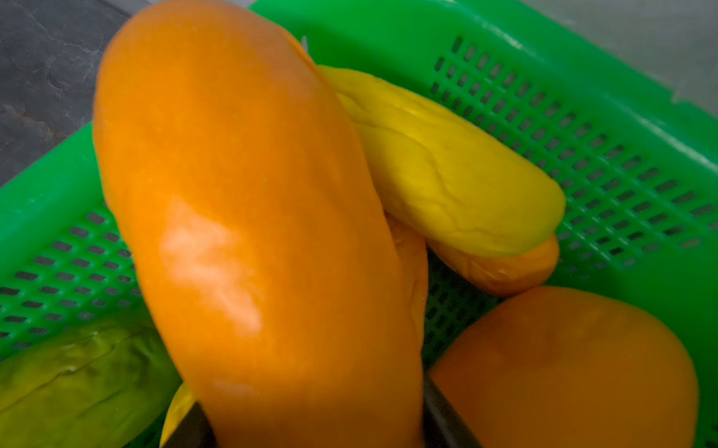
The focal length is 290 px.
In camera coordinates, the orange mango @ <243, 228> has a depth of 50 mm.
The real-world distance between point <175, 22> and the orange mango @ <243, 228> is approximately 44 mm.
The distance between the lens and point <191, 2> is 60 mm.
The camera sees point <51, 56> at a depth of 204 mm.
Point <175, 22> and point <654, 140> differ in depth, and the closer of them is point <175, 22>.
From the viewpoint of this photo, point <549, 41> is 115 mm away.
